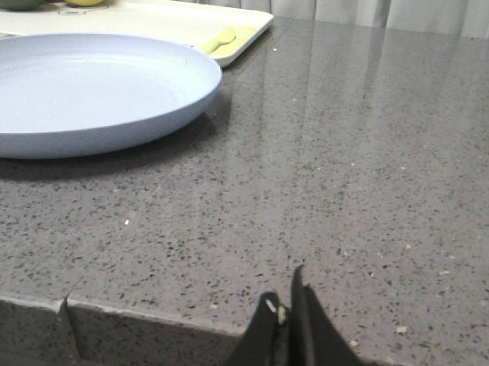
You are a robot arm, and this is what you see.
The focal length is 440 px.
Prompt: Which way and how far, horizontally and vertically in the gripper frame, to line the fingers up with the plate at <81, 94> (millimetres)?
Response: 169 millimetres left and 28 millimetres up

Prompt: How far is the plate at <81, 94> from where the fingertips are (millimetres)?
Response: 323 millimetres

